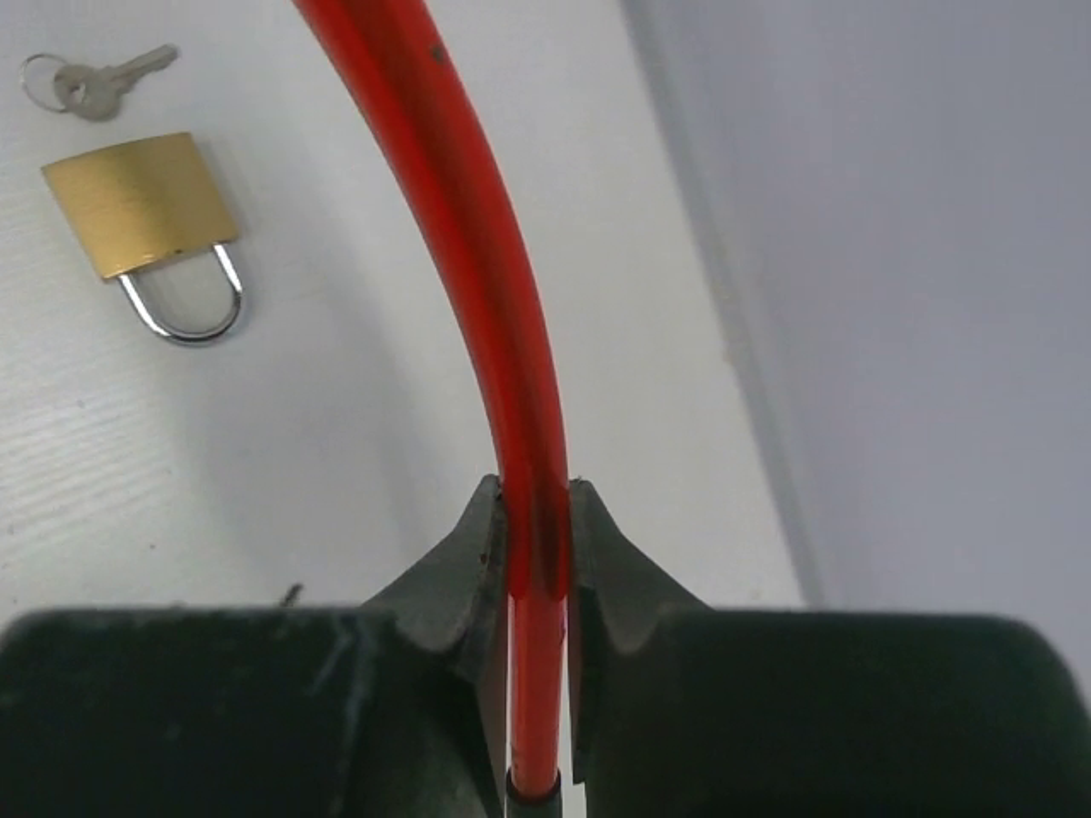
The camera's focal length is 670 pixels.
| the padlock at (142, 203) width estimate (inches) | 1.9 |
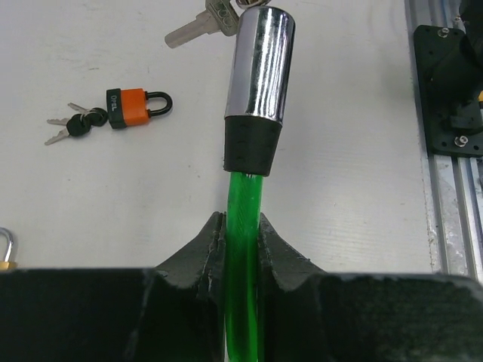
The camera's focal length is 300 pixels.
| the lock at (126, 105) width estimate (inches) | 1.7 |
